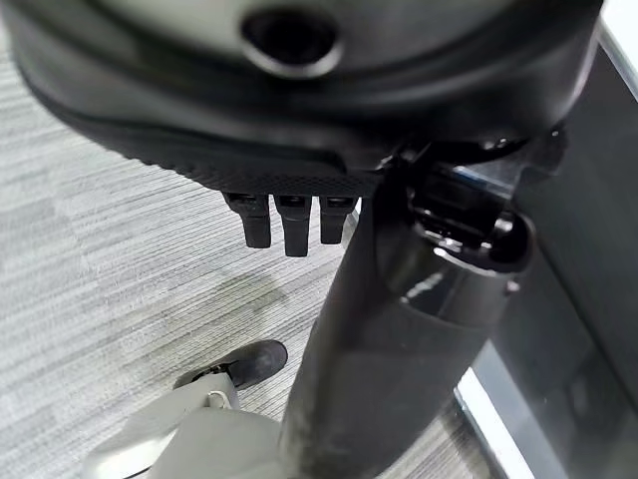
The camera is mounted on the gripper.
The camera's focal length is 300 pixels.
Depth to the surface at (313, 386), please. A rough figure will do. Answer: 8 cm.
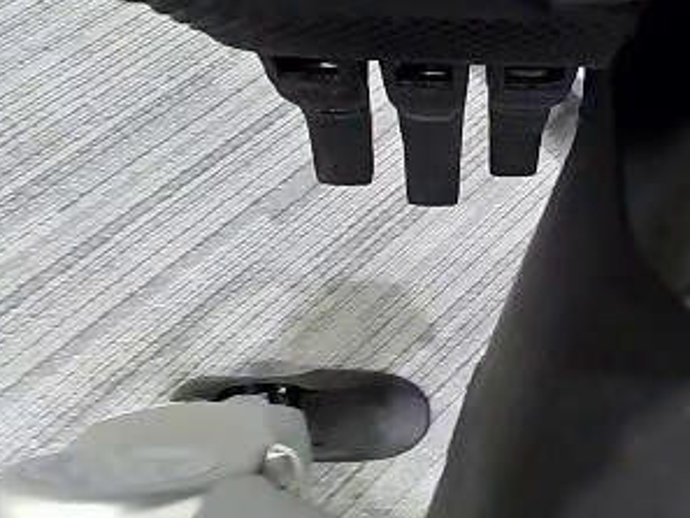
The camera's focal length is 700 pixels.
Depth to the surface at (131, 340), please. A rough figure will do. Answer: 62 cm.
